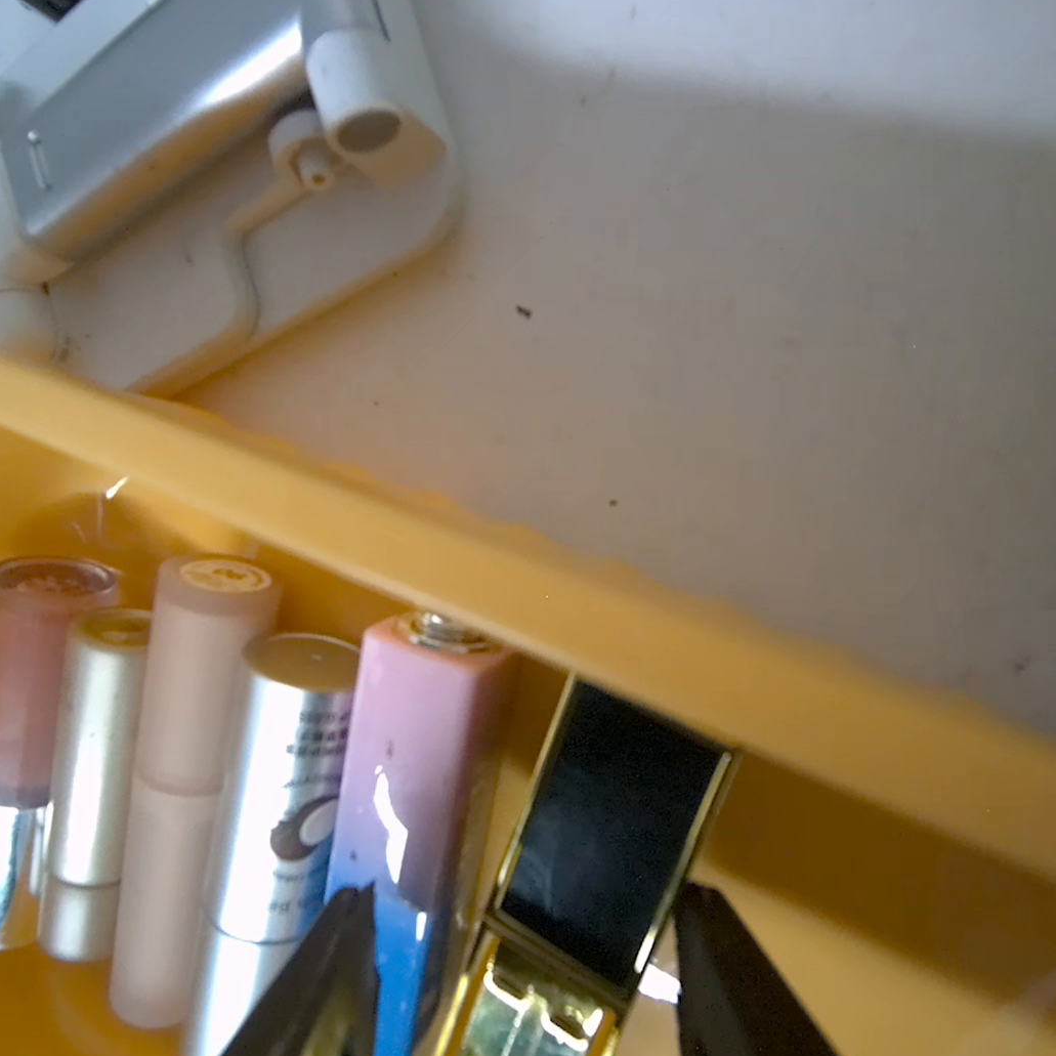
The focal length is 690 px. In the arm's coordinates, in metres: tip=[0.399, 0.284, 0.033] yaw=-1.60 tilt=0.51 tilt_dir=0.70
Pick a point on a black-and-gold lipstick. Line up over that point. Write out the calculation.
Black-and-gold lipstick: pixel (596, 857)
Where the gripper would land: (523, 915)
Gap right in the picture ≈ 0.011 m
Gap up in the picture ≈ 0.010 m
Picture right, in the arm's axes = (cos(yaw), sin(yaw)) = (cos(-1.60), sin(-1.60)) = (-0.029, -1.000)
Picture up, in the arm's axes = (-sin(yaw), cos(yaw)) = (1.000, -0.029)
Move = gap right × picture right + gap up × picture up = 0.011 × (-0.029, -1.000) + 0.010 × (1.000, -0.029) = (0.010, -0.011) m
New position = tip + move = (0.399, 0.284) + (0.010, -0.011) = (0.409, 0.273) m
Distance to move = √(0.010² + (-0.011)²) = 0.015 m
Lined up to begin with (within 0.02 m)? 0.015 < 0.02, so yes
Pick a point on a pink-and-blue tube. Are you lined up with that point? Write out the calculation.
Pink-and-blue tube: pixel (427, 765)
Where the gripper would land: (523, 915)
Gap right in the picture ≈ -0.015 m
Gap up in the picture ≈ 0.019 m
Picture right, in the arm's axes = (cos(yaw), sin(yaw)) = (cos(-1.60), sin(-1.60)) = (-0.029, -1.000)
Picture up, in the arm's axes = (-sin(yaw), cos(yaw)) = (1.000, -0.029)
Move = gap right × picture right + gap up × picture up = -0.015 × (-0.029, -1.000) + 0.019 × (1.000, -0.029) = (0.019, 0.014) m
New position = tip + move = (0.399, 0.284) + (0.019, 0.014) = (0.418, 0.298) m
Distance to move = √(0.019² + 0.014²) = 0.024 m
Lined up (within 0.02 m)? 0.024 ≥ 0.02, so no
